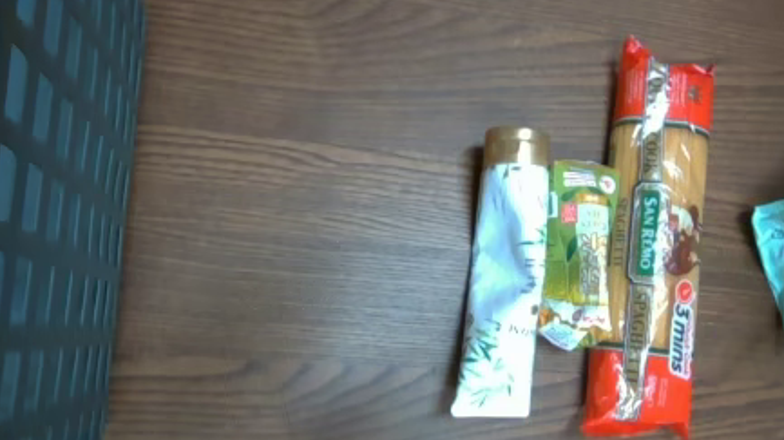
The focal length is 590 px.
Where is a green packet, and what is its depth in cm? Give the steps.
Location: (574, 325)
Edges: (573, 348), (583, 162)
Apparent span = sqrt((583 - 573)**2 + (348 - 162)**2) = 186 px
Physical span ~ 13.8 cm
Depth = focal length * physical span / apparent span = 590 * 13.8 / 186 = 43.8 cm
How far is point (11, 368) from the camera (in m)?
0.218
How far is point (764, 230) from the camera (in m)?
0.485
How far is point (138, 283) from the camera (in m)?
0.407
